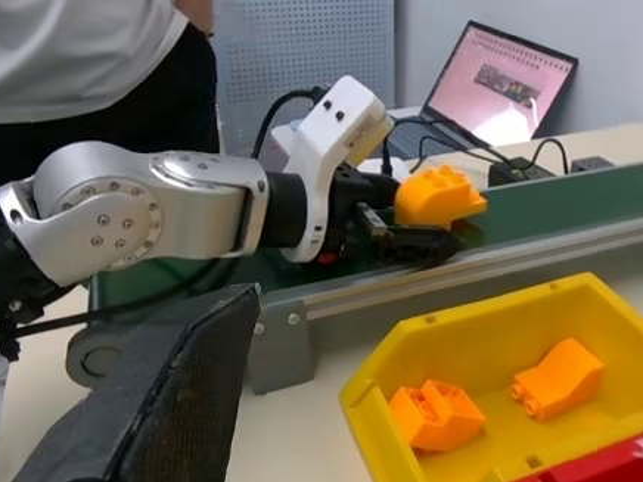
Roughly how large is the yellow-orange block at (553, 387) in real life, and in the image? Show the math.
Actual size ≈ 5.6 cm
Opposite edges: (525, 409), (594, 357)
Apparent size = √((594 − 525)² + (409 − 357)²) = 86 px
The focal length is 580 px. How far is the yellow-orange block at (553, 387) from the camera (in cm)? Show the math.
Distance = focal length × actual size ÷ apparent size = 580 × 5.6 ÷ 86 = 37.8 cm
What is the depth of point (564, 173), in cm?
69.3
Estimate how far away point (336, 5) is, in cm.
137.2
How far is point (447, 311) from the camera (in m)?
0.348
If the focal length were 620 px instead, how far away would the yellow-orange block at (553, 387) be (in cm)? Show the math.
Distance = focal length × actual size ÷ apparent size = 620 × 5.6 ÷ 86 = 40.4 cm
